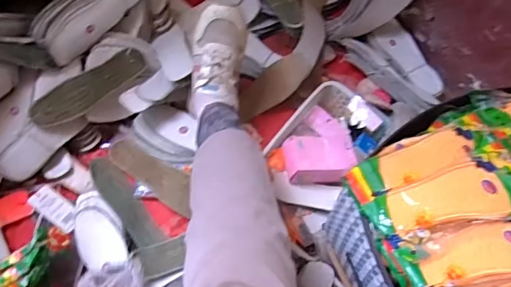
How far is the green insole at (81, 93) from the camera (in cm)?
83.5
